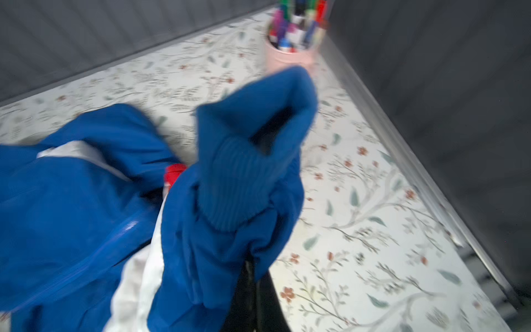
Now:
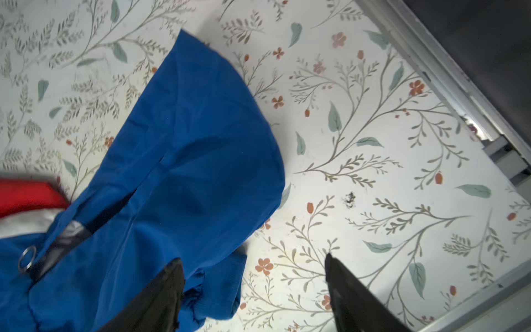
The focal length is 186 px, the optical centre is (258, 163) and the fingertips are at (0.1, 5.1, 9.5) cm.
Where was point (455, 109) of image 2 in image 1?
[436, 216]
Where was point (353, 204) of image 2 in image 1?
[362, 262]
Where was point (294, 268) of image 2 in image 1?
[311, 302]
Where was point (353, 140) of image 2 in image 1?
[365, 216]
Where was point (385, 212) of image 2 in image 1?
[384, 275]
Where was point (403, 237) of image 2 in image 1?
[397, 299]
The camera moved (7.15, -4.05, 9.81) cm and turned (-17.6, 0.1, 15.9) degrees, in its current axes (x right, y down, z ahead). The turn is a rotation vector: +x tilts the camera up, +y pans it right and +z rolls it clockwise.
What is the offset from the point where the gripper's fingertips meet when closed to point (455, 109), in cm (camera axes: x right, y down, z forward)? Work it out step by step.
In image 1: (436, 216)
Lens distortion: small
Corrected for the turn = (436, 216) rotated by (17.6, -0.1, -15.9) degrees = (435, 108)
Disparity in x = 435 - 455 = -20 px
Pixels from centre = 435 - 258 = 177 px
Depth = (focal length * move right - pixels from centre * move ahead) / disparity = (186 * 7.15 - 177 * 9.81) / (-20) = (1329.9 - 1736.37) / (-20) = -406.47 / (-20) = 20.3 cm
Right of the camera: about 21.6 cm
Down from the camera: about -5.4 cm
From the fingertips = (right, down, depth) - fingertips = (21.6, -5.4, 20.3) - (0.1, 5.1, 9.5) = (21.5, -10.5, 10.8) cm
If I closed now, would that point be between the fingertips? no
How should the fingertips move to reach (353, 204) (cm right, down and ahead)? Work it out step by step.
In image 1: (362, 262)
Lens distortion: small, but non-square pixels can throw off triangulation
Estimated depth: about 20.6 cm
Right of the camera: about 10.6 cm
Down from the camera: about 4.3 cm
From the fingertips = (right, down, depth) - fingertips = (10.6, 4.3, 20.6) - (0.1, 5.1, 9.5) = (10.5, -0.8, 11.1) cm
If I closed now, would that point be between the fingertips? no
